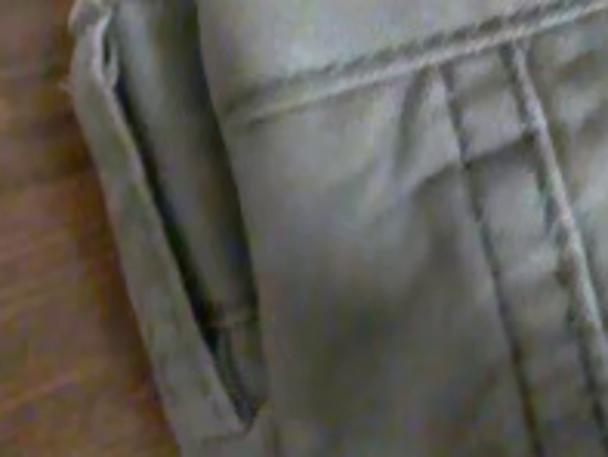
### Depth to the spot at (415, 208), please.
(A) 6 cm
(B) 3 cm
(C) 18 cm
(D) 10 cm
D

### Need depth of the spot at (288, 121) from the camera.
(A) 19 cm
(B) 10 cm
B

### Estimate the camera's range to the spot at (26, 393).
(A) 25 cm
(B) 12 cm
B

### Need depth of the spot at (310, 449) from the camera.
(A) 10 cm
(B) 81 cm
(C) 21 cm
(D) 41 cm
A

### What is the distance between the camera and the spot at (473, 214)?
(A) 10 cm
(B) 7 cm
A

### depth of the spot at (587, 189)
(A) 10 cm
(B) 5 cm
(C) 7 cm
A

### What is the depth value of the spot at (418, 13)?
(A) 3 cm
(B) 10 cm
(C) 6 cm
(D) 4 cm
B

